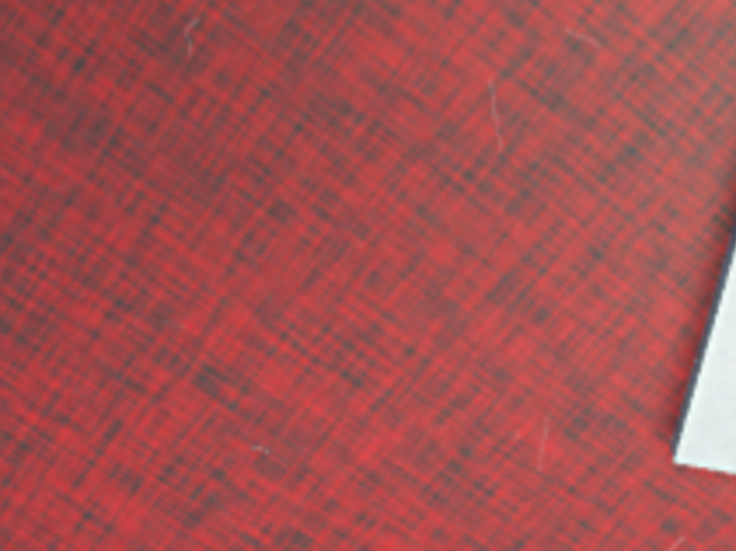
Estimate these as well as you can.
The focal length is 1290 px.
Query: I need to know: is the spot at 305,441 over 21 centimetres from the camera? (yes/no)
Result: Yes
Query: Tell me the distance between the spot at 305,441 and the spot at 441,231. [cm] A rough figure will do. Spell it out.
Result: Six centimetres
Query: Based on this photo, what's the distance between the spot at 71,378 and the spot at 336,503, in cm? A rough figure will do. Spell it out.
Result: Six centimetres
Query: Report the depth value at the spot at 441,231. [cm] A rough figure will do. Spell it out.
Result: Twenty-six centimetres
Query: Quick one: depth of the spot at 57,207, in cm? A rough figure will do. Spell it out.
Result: Twenty-six centimetres
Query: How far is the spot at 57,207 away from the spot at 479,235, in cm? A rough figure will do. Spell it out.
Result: Eight centimetres
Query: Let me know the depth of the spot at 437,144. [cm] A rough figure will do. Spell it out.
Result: Twenty-five centimetres
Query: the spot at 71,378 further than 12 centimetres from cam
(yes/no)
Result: Yes
